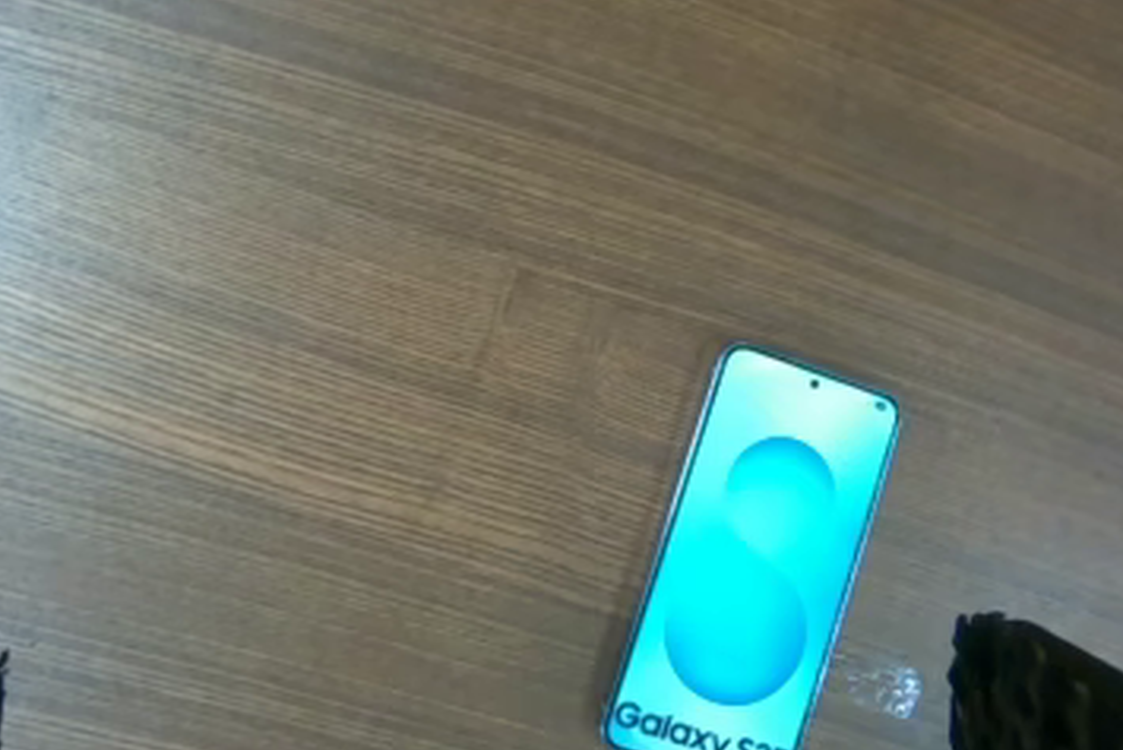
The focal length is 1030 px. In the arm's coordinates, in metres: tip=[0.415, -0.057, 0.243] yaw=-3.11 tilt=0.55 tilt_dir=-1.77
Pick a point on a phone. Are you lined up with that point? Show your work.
Phone: pixel (792, 444)
Going straight down, the gripper lands at: (387, 456)
Error right in the picture ~ 0.142 m
Error up in the picture ~ 0.005 m
Picture right, in the arm's axes = (cos(yaw), sin(yaw)) = (cos(-3.11), sin(-3.11)) = (-1.000, -0.032)
Picture up, in the arm's axes = (-sin(yaw), cos(yaw)) = (0.032, -1.000)
Move = error right * picture right + error up * picture up = 0.142 * (-1.000, -0.032) + 0.005 * (0.032, -1.000) = (-0.142, -0.010) m
Goal = tip + move = (0.415, -0.057) + (-0.142, -0.010) = (0.273, -0.067) m
Distance to move = sqrt((-0.142)**2 + (-0.010)**2) = 0.142 m
Lined up (within 0.02 m)? 0.142 >= 0.02, so no
